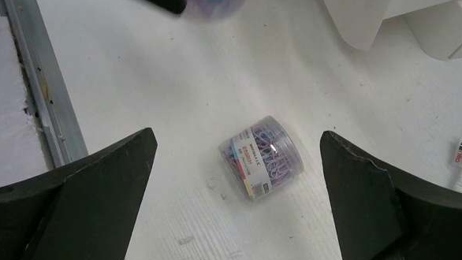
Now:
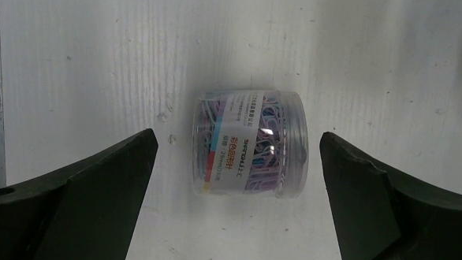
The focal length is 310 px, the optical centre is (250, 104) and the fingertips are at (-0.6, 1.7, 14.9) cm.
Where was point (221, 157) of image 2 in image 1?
[243, 160]
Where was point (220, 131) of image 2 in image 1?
[235, 148]
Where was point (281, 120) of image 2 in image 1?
[265, 130]
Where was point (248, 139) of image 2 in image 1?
[251, 143]
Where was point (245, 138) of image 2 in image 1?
[249, 144]
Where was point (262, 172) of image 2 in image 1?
[274, 161]
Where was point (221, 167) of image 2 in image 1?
[246, 165]
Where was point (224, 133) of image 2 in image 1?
[237, 148]
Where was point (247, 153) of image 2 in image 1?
[255, 151]
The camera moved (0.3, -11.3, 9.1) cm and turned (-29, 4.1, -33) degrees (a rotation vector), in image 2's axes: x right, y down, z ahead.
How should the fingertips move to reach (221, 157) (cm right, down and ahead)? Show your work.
Match in image 1: (243, 160)
Lens distortion: small
Without the rotation = (243, 160) rotated by (29, -4.1, 33) degrees = (236, -13)
Parallax in y = -13 - 157 = -170 px
Pixels from centre = -13 - 104 = -117 px
Depth = (focal length * move down - pixels from centre * move ahead) / parallax = (310 * (-11.3) - (-117) * 9.1) / (-170) = (-3503 - (-1064.7)) / (-170) = -2438.3 / (-170) = 14.3 cm
Right of the camera = (x - centre x) * depth / focal length = (221 - 250) * 14.3 / 310 = -1.3 cm
Down from the camera = (y - centre y) * depth / focal length = (157 - 104) * 14.3 / 310 = 2.4 cm
Offset = (right, down, depth) - fingertips = (-1.3, 2.4, 14.3) - (-0.6, 1.7, 14.9) = (-0.7, 0.7, -0.6) cm
Would closing now pinch that exact spot? yes
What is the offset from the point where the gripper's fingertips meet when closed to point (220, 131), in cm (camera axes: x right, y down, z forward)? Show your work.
Match in image 1: (235, 148)
Lens distortion: small
Without the rotation = (235, 148) rotated by (29, -4.1, 33) degrees = (236, -29)
Parallax in y = -29 - 131 = -160 px
Pixels from centre = -29 - 104 = -133 px
Depth = (focal length * move down - pixels from centre * move ahead) / parallax = (310 * (-11.3) - (-133) * 9.1) / (-160) = (-3503 - (-1210.3)) / (-160) = -2292.7 / (-160) = 14.3 cm
Right of the camera = (x - centre x) * depth / focal length = (220 - 250) * 14.3 / 310 = -1.4 cm
Down from the camera = (y - centre y) * depth / focal length = (131 - 104) * 14.3 / 310 = 1.2 cm
Offset = (right, down, depth) - fingertips = (-1.4, 1.2, 14.3) - (-0.6, 1.7, 14.9) = (-0.8, -0.5, -0.6) cm
Would closing now pinch that exact spot? yes
